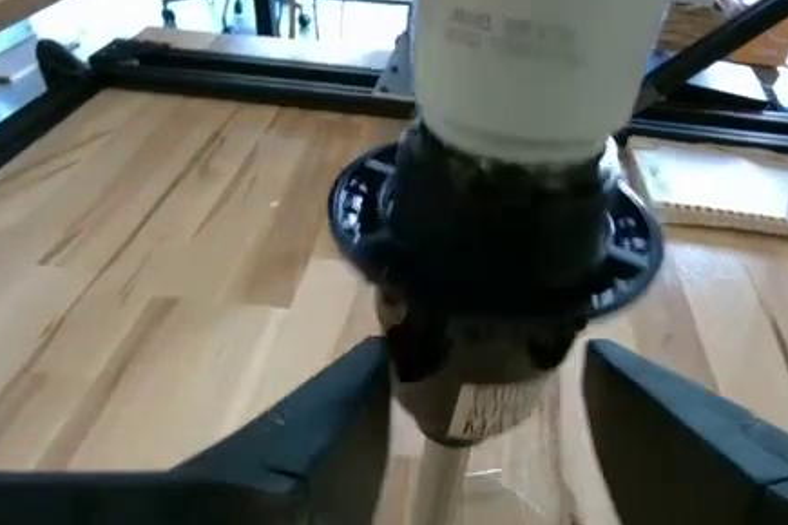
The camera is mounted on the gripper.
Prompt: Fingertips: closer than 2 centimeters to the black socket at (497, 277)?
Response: No.

